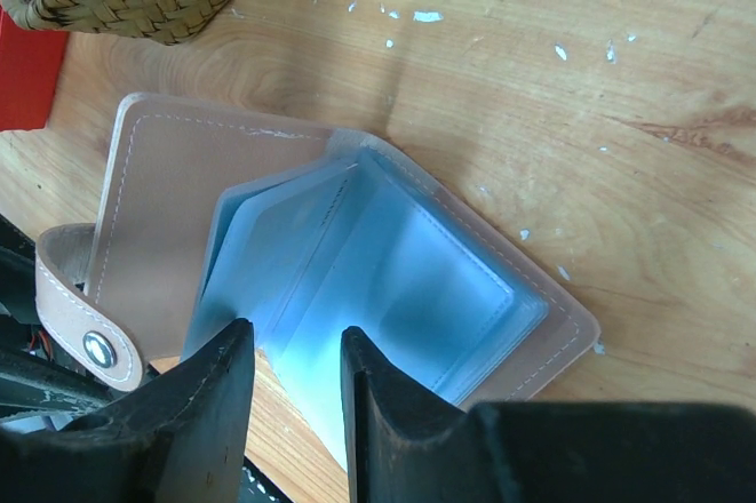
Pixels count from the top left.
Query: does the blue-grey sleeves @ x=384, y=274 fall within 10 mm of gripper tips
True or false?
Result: False
